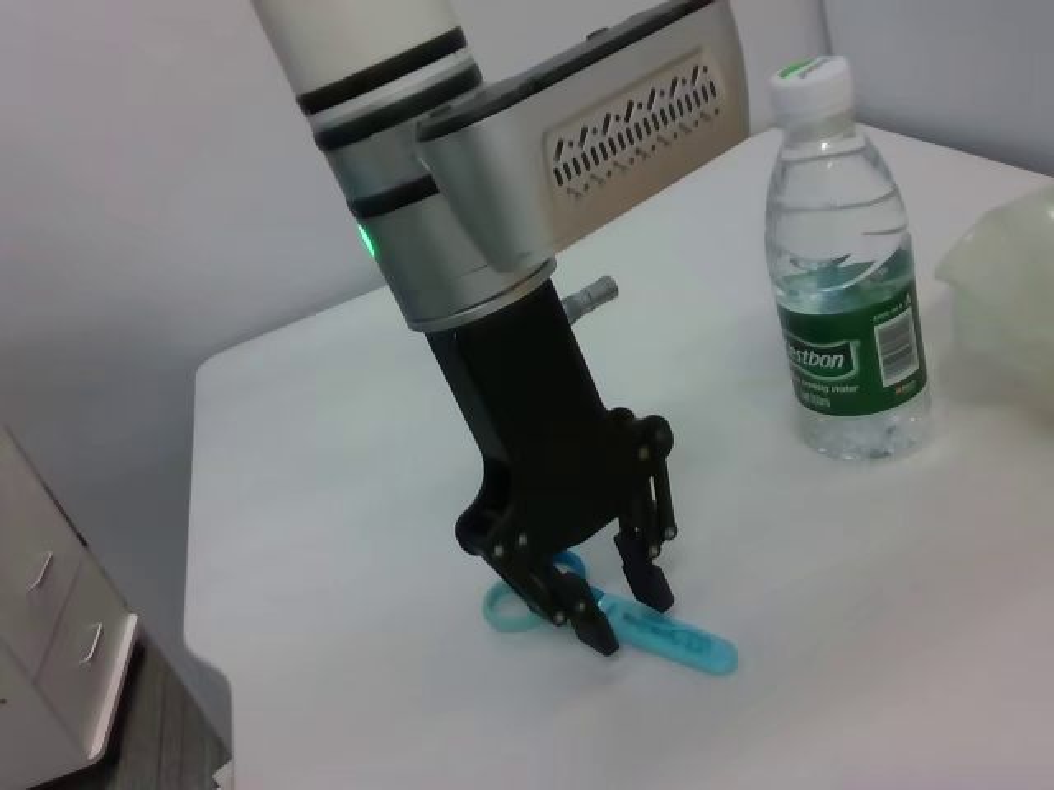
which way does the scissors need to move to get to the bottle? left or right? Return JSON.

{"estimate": "right"}

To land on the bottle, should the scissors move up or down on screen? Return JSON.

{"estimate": "up"}

